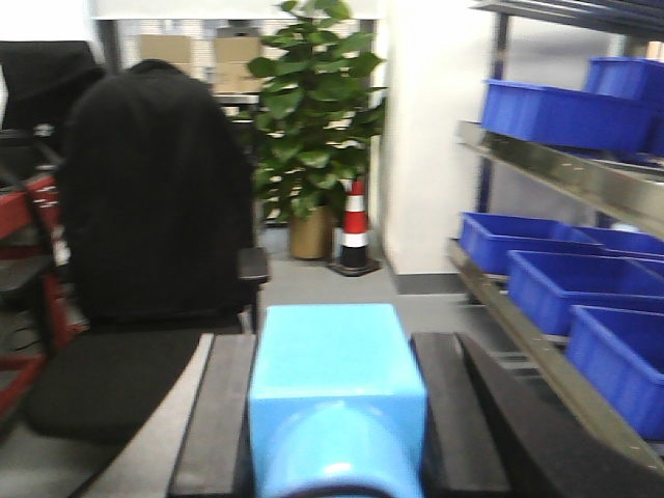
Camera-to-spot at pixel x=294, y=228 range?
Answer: Roughly 284 cm from the viewpoint.
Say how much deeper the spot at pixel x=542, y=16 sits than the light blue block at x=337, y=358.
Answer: 172 cm more distance.
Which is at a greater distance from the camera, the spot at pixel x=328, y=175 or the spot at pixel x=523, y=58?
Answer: That would be the spot at pixel x=328, y=175.
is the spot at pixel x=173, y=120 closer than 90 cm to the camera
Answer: No.
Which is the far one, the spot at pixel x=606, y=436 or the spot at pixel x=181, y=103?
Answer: The spot at pixel x=181, y=103, by depth.
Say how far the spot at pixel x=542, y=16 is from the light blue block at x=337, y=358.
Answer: Best guess: 202 cm.
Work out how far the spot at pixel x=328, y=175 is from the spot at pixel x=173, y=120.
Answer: My estimate is 117 cm.
